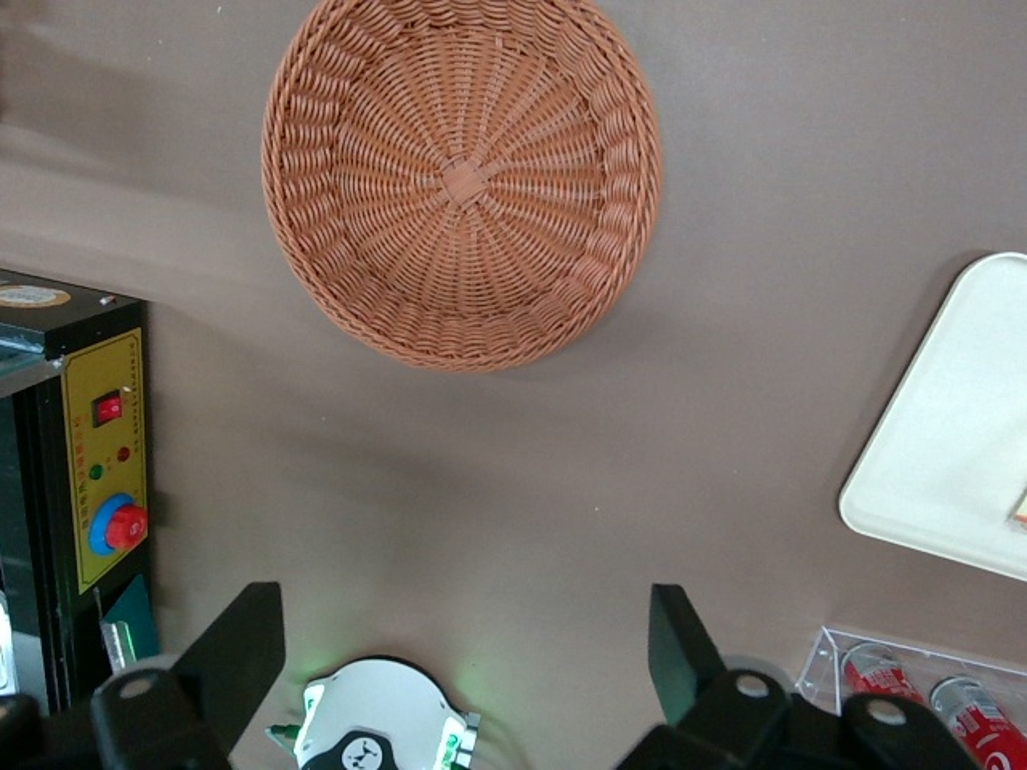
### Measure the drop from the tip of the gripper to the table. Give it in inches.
15.6 in

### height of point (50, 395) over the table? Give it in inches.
5.0 in

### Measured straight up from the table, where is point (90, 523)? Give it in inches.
3.8 in

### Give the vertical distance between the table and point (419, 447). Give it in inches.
0.0 in

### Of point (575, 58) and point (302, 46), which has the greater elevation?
point (302, 46)

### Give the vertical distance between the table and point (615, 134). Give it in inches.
1.2 in

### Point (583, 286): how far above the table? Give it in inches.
1.4 in

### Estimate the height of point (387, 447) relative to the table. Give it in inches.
0.0 in

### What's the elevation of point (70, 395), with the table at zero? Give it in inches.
4.2 in

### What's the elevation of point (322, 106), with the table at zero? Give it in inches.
1.1 in

